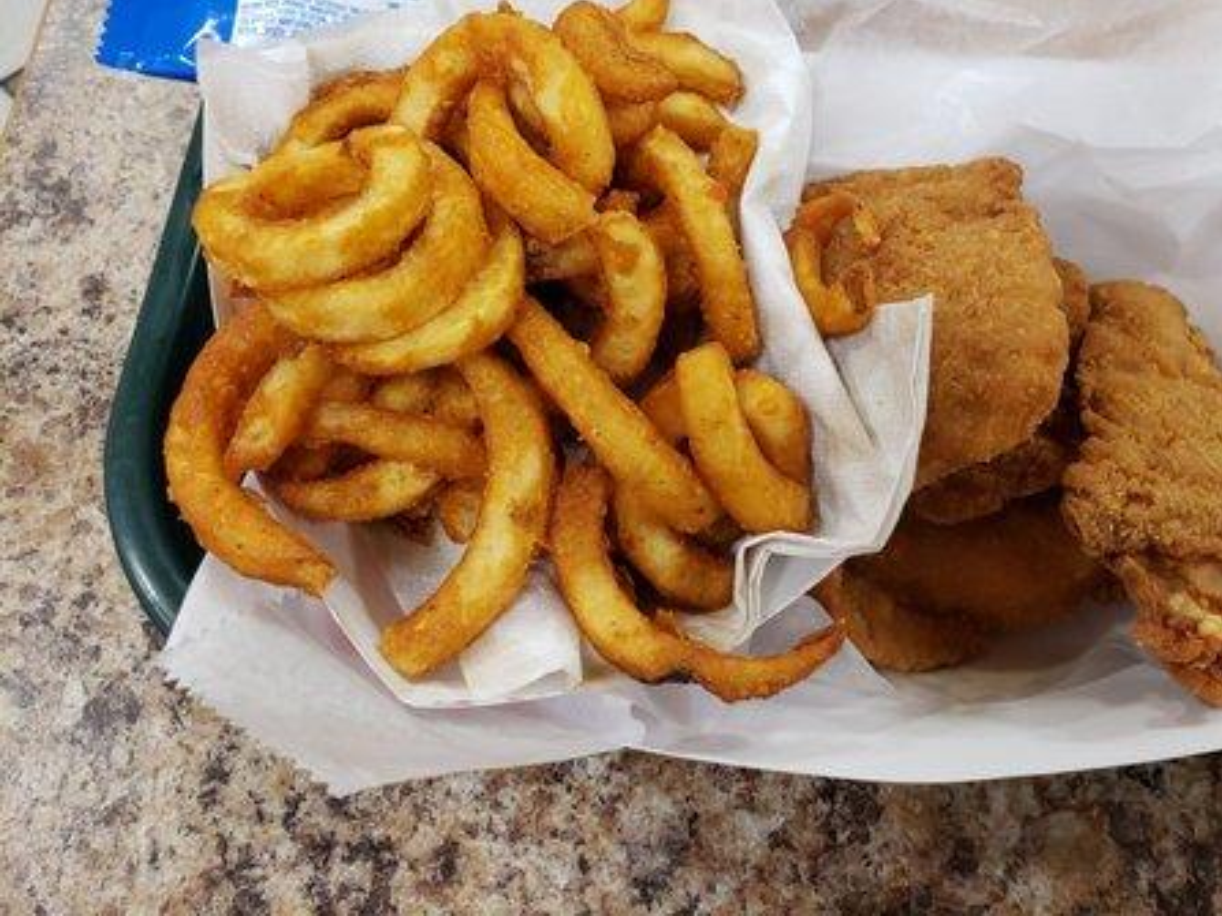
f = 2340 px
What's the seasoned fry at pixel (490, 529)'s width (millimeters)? 16 mm
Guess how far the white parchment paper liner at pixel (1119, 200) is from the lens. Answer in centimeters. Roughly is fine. 67 cm
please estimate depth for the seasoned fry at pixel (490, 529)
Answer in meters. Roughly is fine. 0.57 m
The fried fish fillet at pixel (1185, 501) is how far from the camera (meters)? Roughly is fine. 0.60 m
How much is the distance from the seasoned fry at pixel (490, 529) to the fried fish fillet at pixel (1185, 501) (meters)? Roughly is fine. 0.18 m
